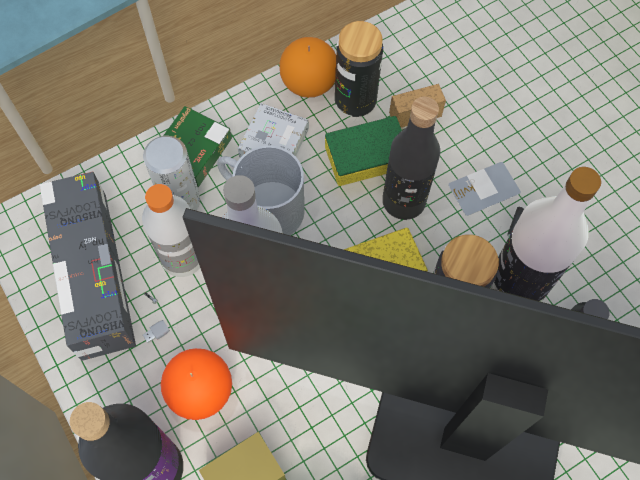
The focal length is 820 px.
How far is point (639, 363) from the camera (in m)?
0.62
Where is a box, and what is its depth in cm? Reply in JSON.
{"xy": [86, 267], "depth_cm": 100.1}
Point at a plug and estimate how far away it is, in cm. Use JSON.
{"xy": [156, 331], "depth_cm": 103.5}
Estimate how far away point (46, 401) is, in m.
1.93
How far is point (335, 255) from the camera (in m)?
0.60
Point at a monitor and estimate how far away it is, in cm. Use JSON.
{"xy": [428, 354], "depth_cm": 74.5}
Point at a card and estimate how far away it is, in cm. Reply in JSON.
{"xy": [484, 188], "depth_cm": 112.5}
